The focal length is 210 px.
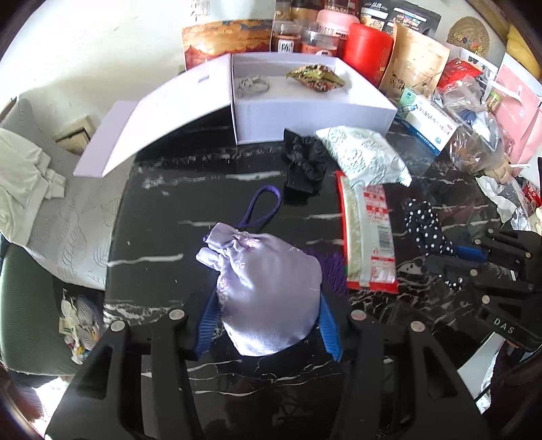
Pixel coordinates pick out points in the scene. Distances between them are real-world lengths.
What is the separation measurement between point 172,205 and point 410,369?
8.96 inches

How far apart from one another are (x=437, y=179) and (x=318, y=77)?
26.1 cm

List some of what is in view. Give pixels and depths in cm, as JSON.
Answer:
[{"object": "white box", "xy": [305, 112], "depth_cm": 22.3}, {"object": "black table", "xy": [163, 237], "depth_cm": 18.5}, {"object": "purple pouch", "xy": [268, 288], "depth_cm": 9.1}]

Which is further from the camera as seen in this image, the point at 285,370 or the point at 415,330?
the point at 285,370

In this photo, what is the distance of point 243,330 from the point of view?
3.45 inches

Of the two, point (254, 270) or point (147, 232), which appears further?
point (147, 232)

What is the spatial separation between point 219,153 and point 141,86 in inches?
22.22

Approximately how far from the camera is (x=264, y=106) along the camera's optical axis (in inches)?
8.29

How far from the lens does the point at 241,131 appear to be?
238 millimetres

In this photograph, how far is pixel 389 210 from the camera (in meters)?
0.211

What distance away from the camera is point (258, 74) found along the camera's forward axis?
35.6cm

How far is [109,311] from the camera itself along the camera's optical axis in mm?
143

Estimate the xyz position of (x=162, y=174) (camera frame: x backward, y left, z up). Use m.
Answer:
(-0.224, 0.127, 0.052)

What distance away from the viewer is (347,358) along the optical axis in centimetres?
6.1

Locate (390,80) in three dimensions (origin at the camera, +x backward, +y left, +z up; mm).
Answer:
(-313, -260, 293)

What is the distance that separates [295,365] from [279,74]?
47.6cm

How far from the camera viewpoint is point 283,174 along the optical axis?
229 mm

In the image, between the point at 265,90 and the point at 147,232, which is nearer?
the point at 147,232
